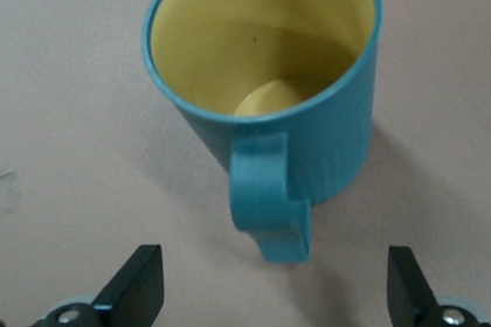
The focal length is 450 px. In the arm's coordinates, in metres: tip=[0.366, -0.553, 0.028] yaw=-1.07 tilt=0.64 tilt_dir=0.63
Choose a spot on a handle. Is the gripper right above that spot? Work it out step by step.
Handle: pixel (267, 195)
Spot straight below the gripper: (289, 294)
Gap right in the picture ≈ 0.006 m (as if seen from straight overhead; perspective puts the point's pixel left of the landing spot)
Gap up in the picture ≈ 0.013 m
Picture right, in the arm's axes = (cos(yaw), sin(yaw)) = (cos(-1.07), sin(-1.07)) = (0.480, -0.877)
Picture up, in the arm's axes = (-sin(yaw), cos(yaw)) = (0.877, 0.480)
Move = gap right × picture right + gap up × picture up = 0.006 × (0.480, -0.877) + 0.013 × (0.877, 0.480) = (0.014, 0.001) m
Target = tip + move = (0.366, -0.553) + (0.014, 0.001) = (0.380, -0.552) m
Length of the move = √(0.014² + 0.001²) = 0.014 m
Lined up (within 0.02 m)? 0.014 < 0.02, so yes
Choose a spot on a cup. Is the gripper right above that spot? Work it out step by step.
Cup: pixel (277, 71)
Spot straight below the gripper: (289, 294)
Gap right in the picture ≈ -0.003 m
Gap up in the picture ≈ 0.107 m
Picture right, in the arm's axes = (cos(yaw), sin(yaw)) = (cos(-1.07), sin(-1.07)) = (0.480, -0.877)
Picture up, in the arm's axes = (-sin(yaw), cos(yaw)) = (0.877, 0.480)
Move = gap right × picture right + gap up × picture up = -0.003 × (0.480, -0.877) + 0.107 × (0.877, 0.480) = (0.092, 0.054) m
Target = tip + move = (0.366, -0.553) + (0.092, 0.054) = (0.458, -0.499) m
Length of the move = √(0.092² + 0.054²) = 0.107 m
Lined up (within 0.02 m)? 0.107 ≥ 0.02, so no
